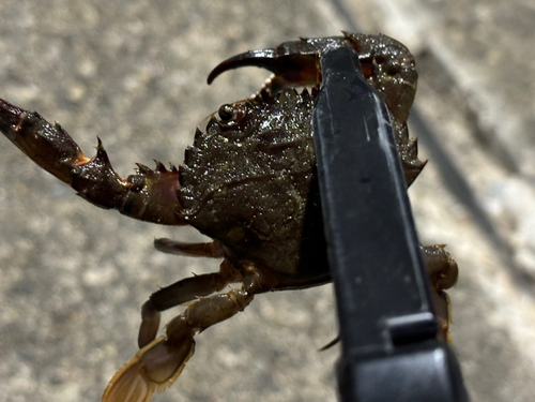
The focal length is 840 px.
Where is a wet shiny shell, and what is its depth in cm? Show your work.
Location: (258, 183)
Edge pixels: (239, 102), (279, 273)
Span in the image = sqrt((279 - 239)**2 + (273 - 102)**2) = 176 px
Physical span ~ 5.0 cm
Depth = focal length * physical span / span in the image = 840 * 5.0 / 176 = 23.9 cm
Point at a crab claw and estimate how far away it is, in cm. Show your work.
Location: (285, 60)
Edge pixels: (210, 73), (346, 45)
Span in the image = sqrt((346 - 210)**2 + (73 - 45)**2) = 139 px
Physical span ~ 4.2 cm
Depth = focal length * physical span / span in the image = 840 * 4.2 / 139 = 25.4 cm
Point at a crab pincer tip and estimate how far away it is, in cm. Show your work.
Location: (245, 61)
Edge pixels: (209, 74), (275, 55)
Span in the image = sqrt((275 - 209)**2 + (74 - 55)**2) = 69 px
Physical span ~ 2.1 cm
Depth = focal length * physical span / span in the image = 840 * 2.1 / 69 = 25.6 cm
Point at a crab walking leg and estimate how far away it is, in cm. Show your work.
Location: (182, 297)
Edge pixels: (139, 327), (232, 266)
Span in the image = sqrt((232 - 139)**2 + (327 - 266)**2) = 111 px
Physical span ~ 3.5 cm
Depth = focal length * physical span / span in the image = 840 * 3.5 / 111 = 26.5 cm
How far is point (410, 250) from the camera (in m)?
0.177
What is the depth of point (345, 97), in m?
0.203
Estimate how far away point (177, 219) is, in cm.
24.3
